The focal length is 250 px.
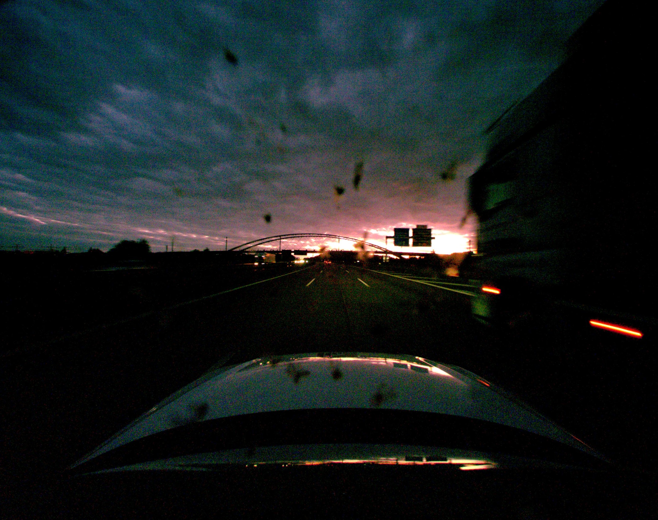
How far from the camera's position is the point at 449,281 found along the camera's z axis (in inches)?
648

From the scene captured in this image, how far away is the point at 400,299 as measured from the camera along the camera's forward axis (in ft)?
30.9

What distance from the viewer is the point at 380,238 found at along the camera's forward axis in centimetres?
6378

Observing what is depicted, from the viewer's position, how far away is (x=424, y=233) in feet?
207

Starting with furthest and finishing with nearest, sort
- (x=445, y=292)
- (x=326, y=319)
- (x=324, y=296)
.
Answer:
1. (x=445, y=292)
2. (x=324, y=296)
3. (x=326, y=319)

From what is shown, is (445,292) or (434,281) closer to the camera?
(445,292)

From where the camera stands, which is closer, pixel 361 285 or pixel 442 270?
pixel 361 285

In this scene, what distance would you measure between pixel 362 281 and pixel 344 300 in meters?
8.31

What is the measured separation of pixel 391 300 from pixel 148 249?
70833 millimetres

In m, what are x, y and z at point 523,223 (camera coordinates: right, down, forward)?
(2.72, -0.50, 3.52)

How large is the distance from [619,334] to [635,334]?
233 mm

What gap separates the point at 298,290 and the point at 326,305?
4.80 metres

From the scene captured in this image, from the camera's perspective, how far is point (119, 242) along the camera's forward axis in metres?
56.0

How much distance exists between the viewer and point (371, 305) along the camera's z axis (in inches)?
319

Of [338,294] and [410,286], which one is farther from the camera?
[410,286]

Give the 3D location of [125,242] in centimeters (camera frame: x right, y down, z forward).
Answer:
(-4845, -375, 5728)

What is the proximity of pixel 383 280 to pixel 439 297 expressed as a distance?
330 inches

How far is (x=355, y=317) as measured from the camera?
657 cm

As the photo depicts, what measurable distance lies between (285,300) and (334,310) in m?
2.90

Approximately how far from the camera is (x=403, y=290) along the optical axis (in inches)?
483

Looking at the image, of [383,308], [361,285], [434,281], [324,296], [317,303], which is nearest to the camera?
[383,308]

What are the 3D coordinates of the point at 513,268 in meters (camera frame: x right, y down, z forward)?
(2.67, 0.15, 3.65)

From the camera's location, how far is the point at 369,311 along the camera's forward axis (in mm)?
7322
